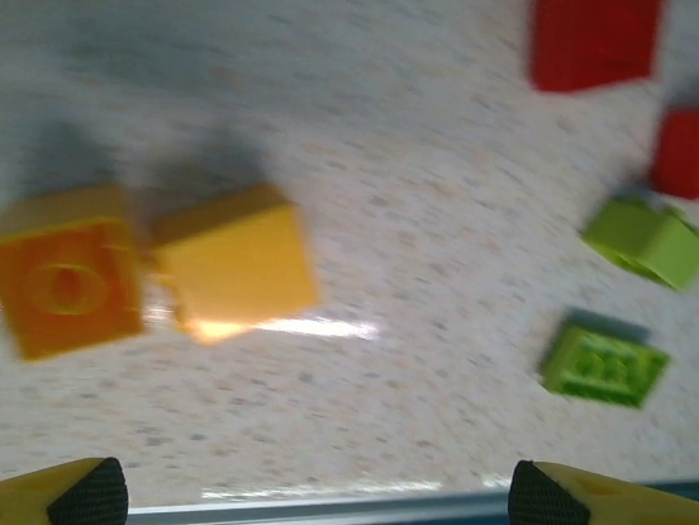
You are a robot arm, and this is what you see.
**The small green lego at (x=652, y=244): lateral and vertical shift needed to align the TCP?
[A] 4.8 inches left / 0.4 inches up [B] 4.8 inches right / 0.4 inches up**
B

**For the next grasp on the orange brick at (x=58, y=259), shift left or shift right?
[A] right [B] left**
B

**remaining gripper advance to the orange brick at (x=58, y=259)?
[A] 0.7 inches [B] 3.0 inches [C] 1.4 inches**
C

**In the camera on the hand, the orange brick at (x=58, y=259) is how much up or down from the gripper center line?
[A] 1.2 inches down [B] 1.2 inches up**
B

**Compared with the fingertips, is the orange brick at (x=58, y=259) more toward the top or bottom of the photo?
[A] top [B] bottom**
A

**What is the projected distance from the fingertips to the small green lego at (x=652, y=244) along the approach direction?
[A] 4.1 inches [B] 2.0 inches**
A

